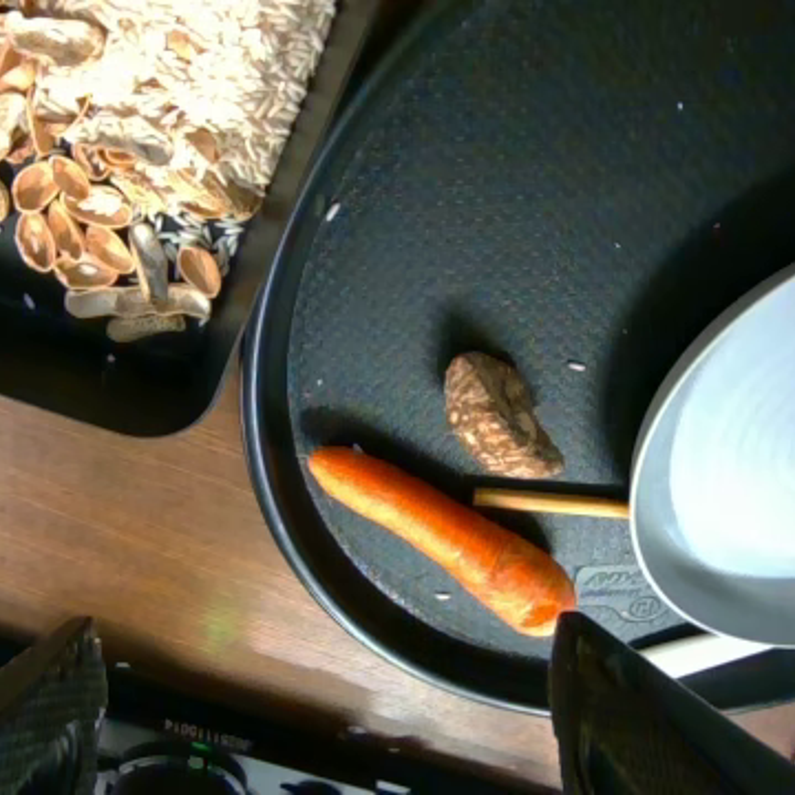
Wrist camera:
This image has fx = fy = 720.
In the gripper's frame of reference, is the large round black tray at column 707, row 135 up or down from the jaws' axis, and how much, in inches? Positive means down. -1.9
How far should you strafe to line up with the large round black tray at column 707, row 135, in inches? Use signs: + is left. -4.6
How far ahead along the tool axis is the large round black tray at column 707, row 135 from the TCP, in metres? 0.166
